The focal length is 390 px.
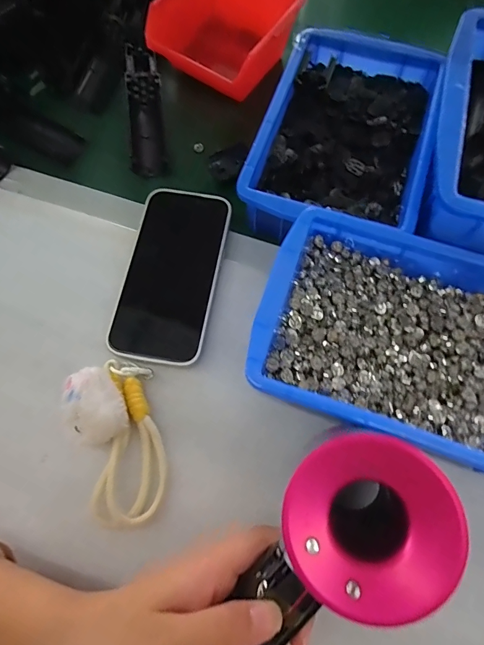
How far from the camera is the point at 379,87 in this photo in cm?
35.2

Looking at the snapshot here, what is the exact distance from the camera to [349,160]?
34.4cm

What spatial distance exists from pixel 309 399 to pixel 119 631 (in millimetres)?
149

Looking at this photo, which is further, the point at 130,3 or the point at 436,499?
the point at 130,3

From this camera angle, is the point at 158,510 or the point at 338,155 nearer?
the point at 158,510

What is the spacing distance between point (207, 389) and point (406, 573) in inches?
6.83

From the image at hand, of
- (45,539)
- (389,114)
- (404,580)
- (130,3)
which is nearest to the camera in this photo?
(404,580)

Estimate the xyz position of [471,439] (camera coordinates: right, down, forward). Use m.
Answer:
(0.140, 0.071, 0.237)

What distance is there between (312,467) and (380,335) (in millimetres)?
132

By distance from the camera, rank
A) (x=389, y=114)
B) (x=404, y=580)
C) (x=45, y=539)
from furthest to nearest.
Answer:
(x=389, y=114), (x=45, y=539), (x=404, y=580)

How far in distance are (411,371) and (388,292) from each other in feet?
0.192

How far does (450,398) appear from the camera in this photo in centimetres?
26.2

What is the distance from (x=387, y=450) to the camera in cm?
17.9

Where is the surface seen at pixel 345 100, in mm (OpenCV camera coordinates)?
(92, -198, 348)

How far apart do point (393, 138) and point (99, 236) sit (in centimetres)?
27.7

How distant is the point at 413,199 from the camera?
294 mm

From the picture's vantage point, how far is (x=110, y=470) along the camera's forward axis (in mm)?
262

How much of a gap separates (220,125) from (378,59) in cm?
16.1

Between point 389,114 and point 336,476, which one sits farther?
point 389,114

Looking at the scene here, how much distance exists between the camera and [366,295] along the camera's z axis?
28.2 centimetres

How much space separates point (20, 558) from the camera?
0.826ft

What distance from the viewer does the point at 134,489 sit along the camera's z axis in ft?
0.872

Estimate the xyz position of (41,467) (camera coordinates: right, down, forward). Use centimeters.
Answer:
(-14.2, 10.2, 27.6)
